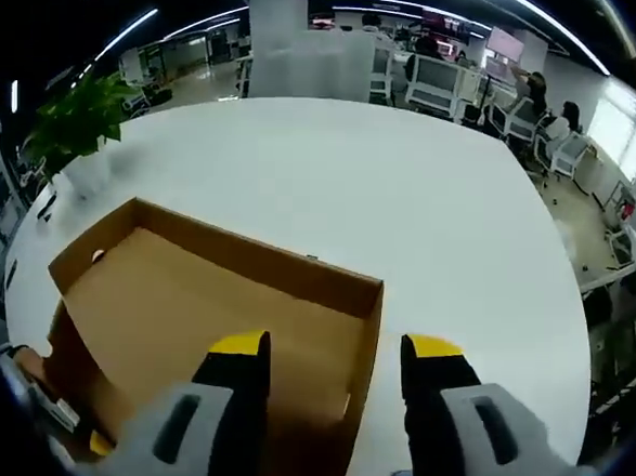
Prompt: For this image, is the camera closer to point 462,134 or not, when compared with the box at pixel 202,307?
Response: no

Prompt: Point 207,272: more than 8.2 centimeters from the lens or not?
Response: yes

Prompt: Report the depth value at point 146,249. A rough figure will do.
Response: 20 centimeters or so.

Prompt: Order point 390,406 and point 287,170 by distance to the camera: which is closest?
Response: The closer one is point 390,406.

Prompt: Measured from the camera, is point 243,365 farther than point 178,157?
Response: no

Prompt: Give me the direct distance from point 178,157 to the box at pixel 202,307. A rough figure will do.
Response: Looks like 42 centimeters.

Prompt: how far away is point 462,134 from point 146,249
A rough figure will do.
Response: 72 centimeters or so.

